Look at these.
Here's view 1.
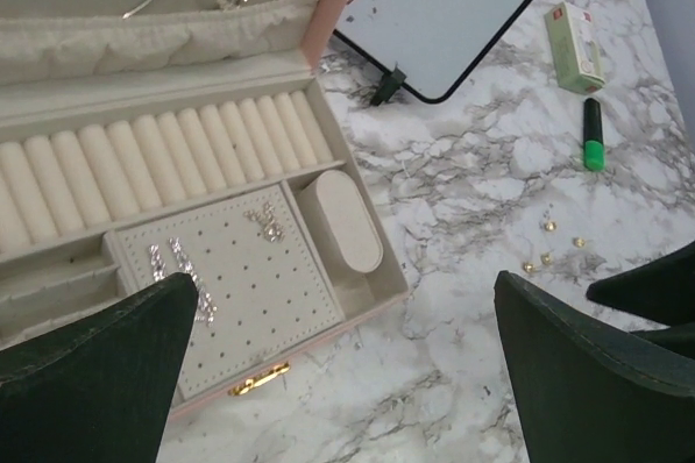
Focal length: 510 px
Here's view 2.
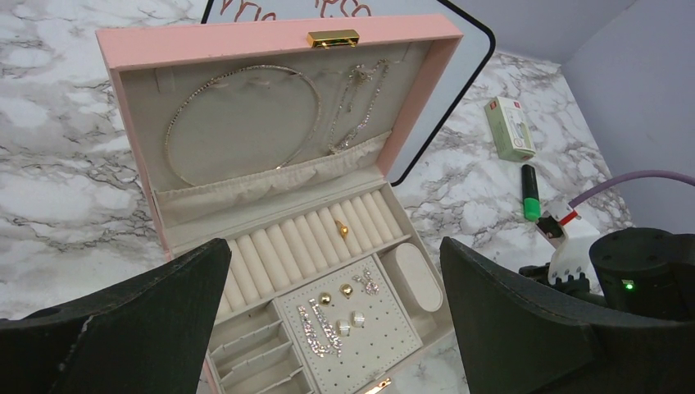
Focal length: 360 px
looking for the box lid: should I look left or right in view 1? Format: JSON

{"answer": "left"}

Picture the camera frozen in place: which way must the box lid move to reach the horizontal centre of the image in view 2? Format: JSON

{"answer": "right"}

